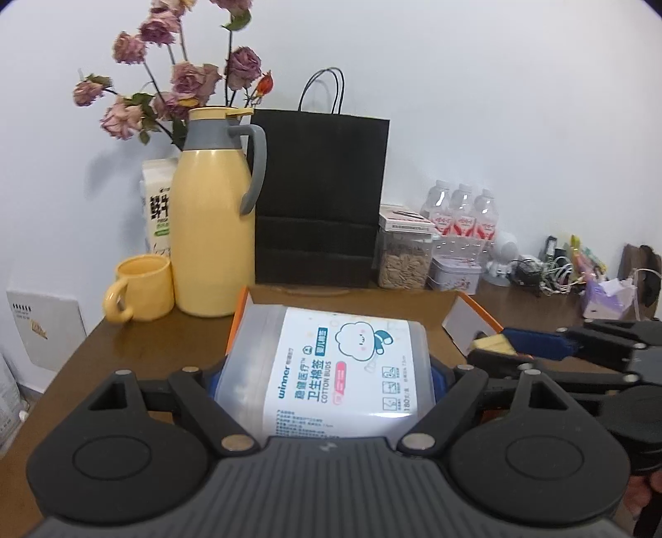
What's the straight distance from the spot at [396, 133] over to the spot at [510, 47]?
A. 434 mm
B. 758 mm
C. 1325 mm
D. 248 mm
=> A. 434 mm
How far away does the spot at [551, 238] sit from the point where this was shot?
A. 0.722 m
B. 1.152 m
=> A. 0.722 m
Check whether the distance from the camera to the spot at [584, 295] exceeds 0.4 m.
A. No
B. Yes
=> B. Yes
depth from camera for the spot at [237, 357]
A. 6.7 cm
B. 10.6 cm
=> B. 10.6 cm
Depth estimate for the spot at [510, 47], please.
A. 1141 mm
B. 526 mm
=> B. 526 mm
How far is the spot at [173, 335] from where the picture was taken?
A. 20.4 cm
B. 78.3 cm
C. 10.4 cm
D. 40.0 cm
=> D. 40.0 cm
